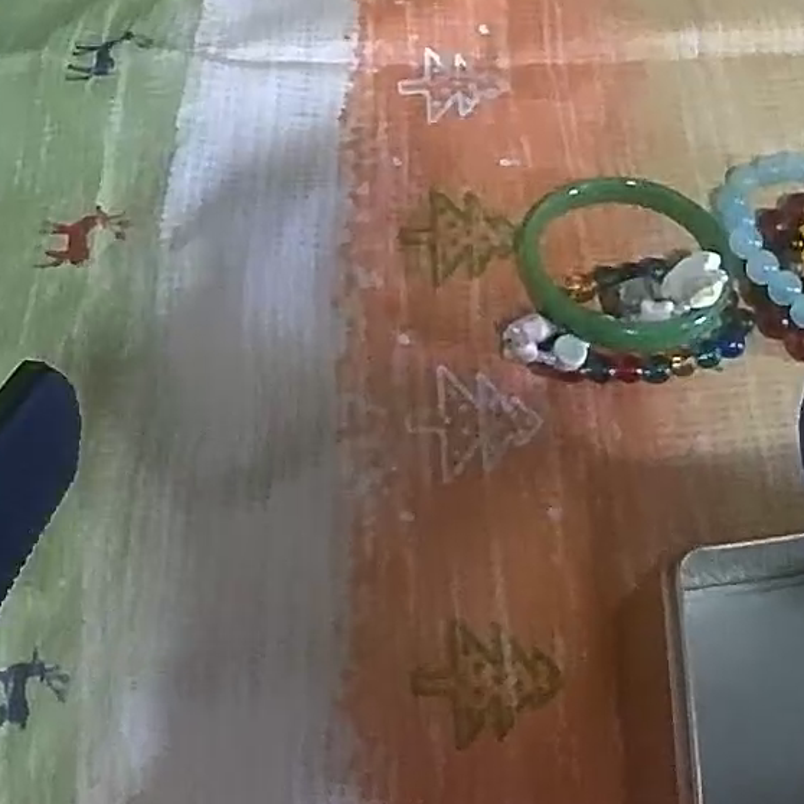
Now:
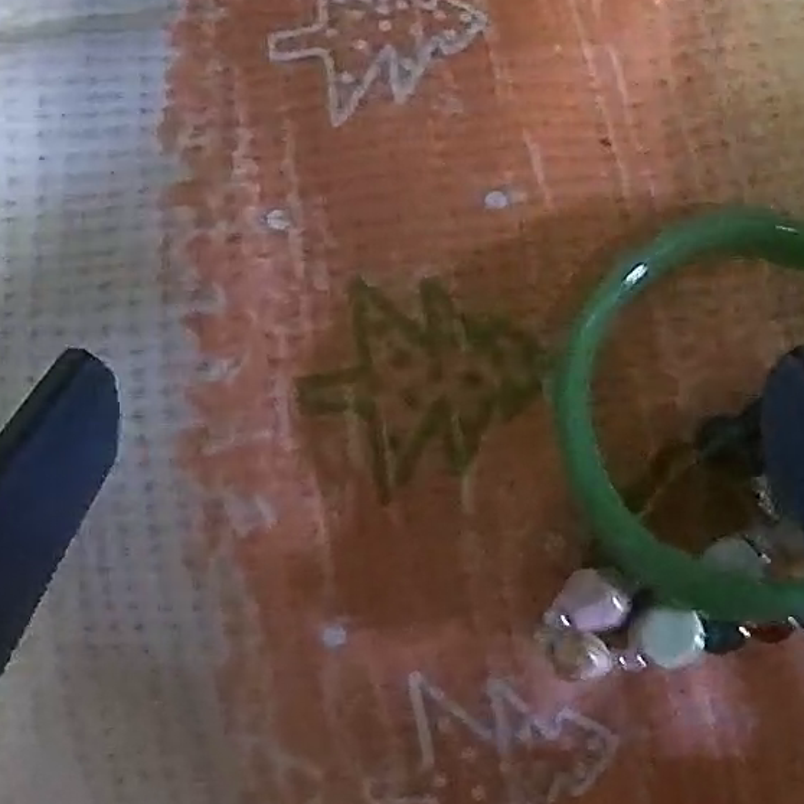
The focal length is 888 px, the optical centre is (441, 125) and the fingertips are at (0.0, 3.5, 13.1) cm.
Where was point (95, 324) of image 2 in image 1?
[301, 194]
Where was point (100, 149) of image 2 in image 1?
[307, 121]
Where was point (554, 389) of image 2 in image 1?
[523, 245]
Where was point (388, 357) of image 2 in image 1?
[444, 223]
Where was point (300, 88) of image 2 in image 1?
[413, 106]
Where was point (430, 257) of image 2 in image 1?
[470, 182]
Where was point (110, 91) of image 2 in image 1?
[315, 96]
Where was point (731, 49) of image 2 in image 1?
[634, 107]
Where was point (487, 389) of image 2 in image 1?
[491, 243]
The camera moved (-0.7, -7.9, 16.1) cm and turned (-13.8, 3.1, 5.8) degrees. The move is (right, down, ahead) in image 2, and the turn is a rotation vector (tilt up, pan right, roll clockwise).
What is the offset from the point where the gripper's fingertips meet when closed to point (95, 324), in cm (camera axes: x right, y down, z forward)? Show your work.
Same point in image 1: (301, 194)
Lens distortion: large, but it mostly cancels out here
Corrected for the turn = (301, 194) rotated by (13.8, -3.1, -5.8) degrees = (247, -5)
Parallax in y = -5 - 324 = -329 px
Pixels from centre = -5 - 125 = -130 px
Depth = (focal length * move down - pixels from centre * move ahead) / parallax = (888 * (-7.9) - (-130) * 16.1) / (-329) = (-7015.2 - (-2093)) / (-329) = -4922.2 / (-329) = 15.0 cm
Right of the camera: about -6.3 cm
Down from the camera: about 3.6 cm
Offset = (right, down, depth) - fingertips = (-6.3, 3.6, 15.0) - (0.0, 3.5, 13.1) = (-6.3, 0.1, 1.9) cm
If I closed now, would that point be between the fingertips? no
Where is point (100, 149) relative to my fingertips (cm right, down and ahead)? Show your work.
Same point in image 1: (307, 121)
Lens distortion: large, but it mostly cancels out here
Corrected for the turn = (307, 121) rotated by (13.8, -3.1, -5.8) degrees = (242, -81)
Parallax in y = -81 - 149 = -230 px
Pixels from centre = -81 - 125 = -206 px
Depth = (focal length * move down - pixels from centre * move ahead) / parallax = (888 * (-7.9) - (-206) * 16.1) / (-230) = (-7015.2 - (-3316.6)) / (-230) = -3698.6 / (-230) = 16.1 cm
Right of the camera: about -6.5 cm
Down from the camera: about 0.5 cm
Offset = (right, down, depth) - fingertips = (-6.5, 0.5, 16.1) - (0.0, 3.5, 13.1) = (-6.5, -3.0, 3.0) cm
If I closed now, would that point be between the fingertips? no
